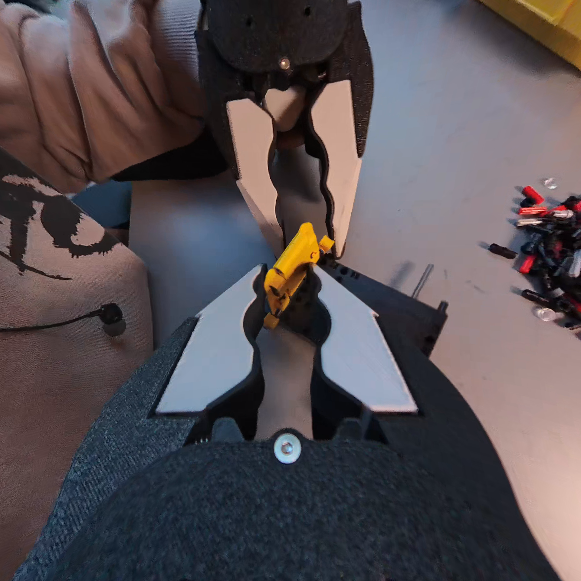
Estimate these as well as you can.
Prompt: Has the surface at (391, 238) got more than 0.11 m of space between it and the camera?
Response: yes

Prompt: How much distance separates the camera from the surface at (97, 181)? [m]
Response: 0.257 m

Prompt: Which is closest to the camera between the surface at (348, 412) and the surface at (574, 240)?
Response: the surface at (348, 412)

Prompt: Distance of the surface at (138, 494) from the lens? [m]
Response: 0.045 m

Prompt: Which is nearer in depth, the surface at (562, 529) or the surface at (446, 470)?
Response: the surface at (446, 470)

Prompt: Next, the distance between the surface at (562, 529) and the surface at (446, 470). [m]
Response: 0.152 m

